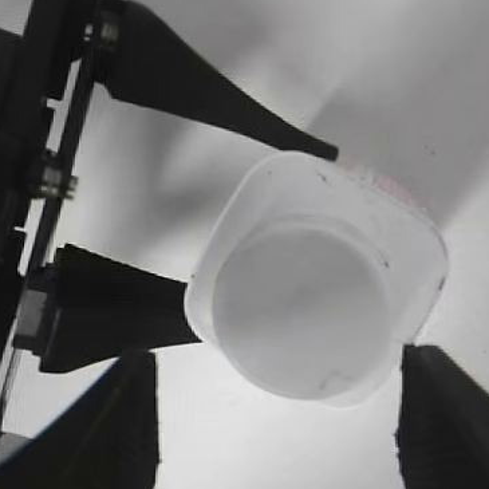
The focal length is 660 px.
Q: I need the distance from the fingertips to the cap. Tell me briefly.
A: The gap is 2.3 cm.
